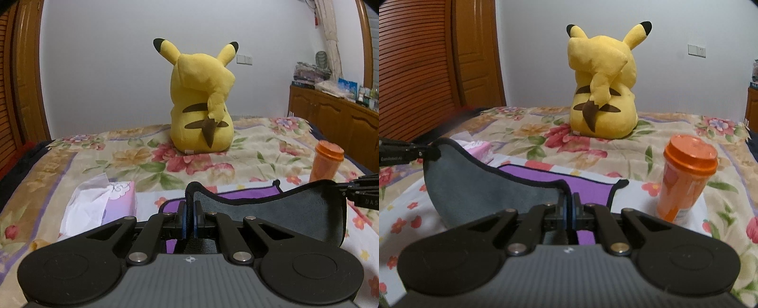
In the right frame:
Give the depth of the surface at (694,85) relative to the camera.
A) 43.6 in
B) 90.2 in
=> A
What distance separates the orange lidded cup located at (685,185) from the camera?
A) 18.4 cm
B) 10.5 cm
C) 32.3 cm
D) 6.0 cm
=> A
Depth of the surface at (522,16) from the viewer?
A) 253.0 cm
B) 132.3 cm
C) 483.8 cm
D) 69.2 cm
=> B
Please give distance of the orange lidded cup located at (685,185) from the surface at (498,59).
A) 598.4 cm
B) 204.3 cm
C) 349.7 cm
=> B
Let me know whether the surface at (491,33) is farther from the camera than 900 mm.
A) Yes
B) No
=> A
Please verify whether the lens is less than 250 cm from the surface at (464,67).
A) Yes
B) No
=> A
